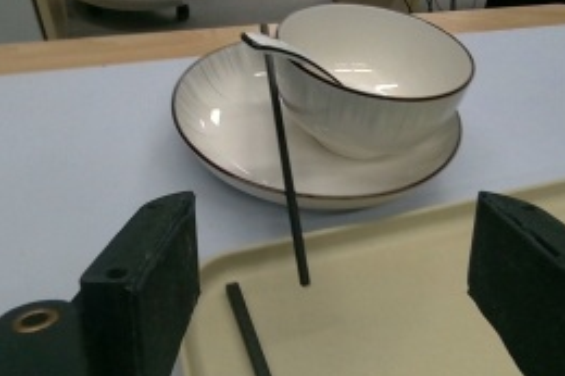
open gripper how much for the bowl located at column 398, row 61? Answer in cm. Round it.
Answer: The estimated width of the bowl located at column 398, row 61 is 11 centimeters.
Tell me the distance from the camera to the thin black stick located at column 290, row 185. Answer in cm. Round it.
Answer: The thin black stick located at column 290, row 185 has a depth from the camera of 23 centimeters.
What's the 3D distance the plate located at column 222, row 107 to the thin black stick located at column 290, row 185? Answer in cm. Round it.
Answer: The estimated distance from the thin black stick located at column 290, row 185 to the plate located at column 222, row 107 is 12 centimeters.
